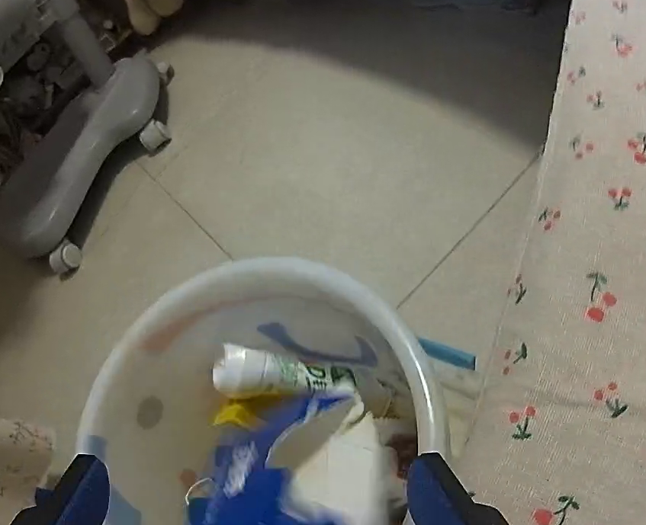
Operator: Is the white round bin @ [135, 350] in excess of 170 millimetres from the lens? Format: JSON
Robot: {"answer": true}
Operator: How far away does the white milk bottle @ [272, 373] sit from the point where this was shot in millimeters? Format: JSON
Robot: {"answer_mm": 250}
Operator: distance camera point [442, 52]
Answer in millimeters. Format: JSON
Robot: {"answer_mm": 746}
Operator: Is it point [85, 7] or point [396, 47] that's closer to the camera? Format: JSON
Robot: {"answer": "point [396, 47]"}
